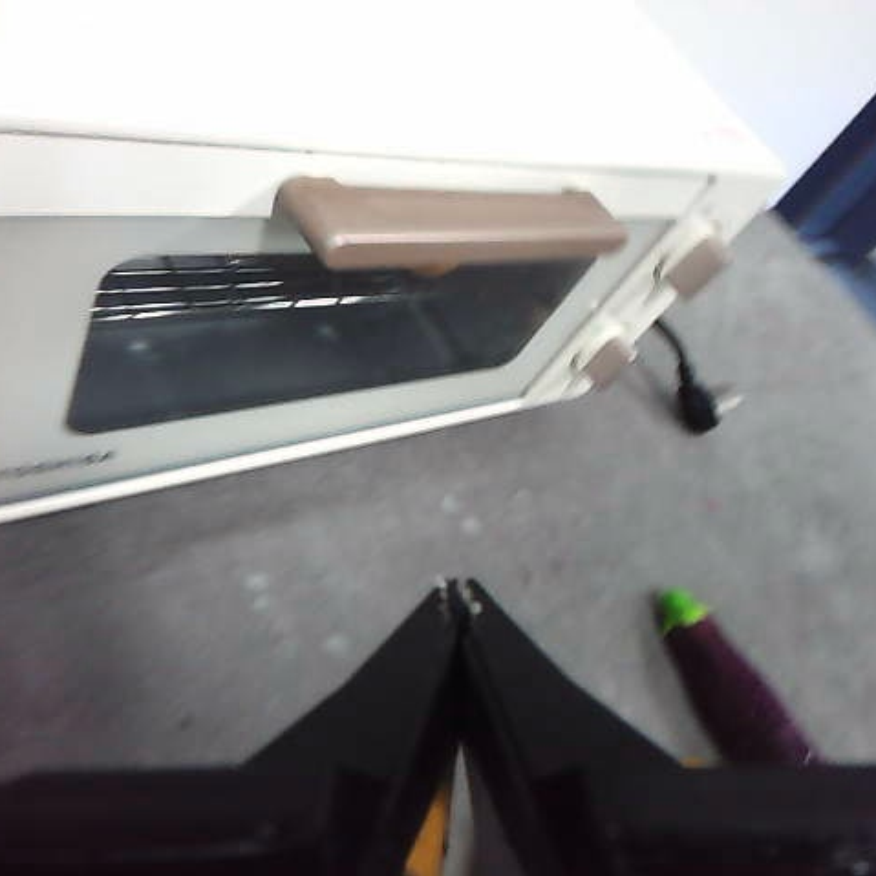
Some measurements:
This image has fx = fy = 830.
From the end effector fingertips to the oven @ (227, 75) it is 17.6 centimeters.
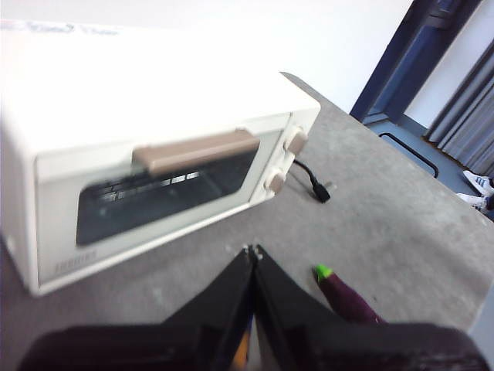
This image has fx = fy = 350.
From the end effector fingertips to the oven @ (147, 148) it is 22.2 centimeters.
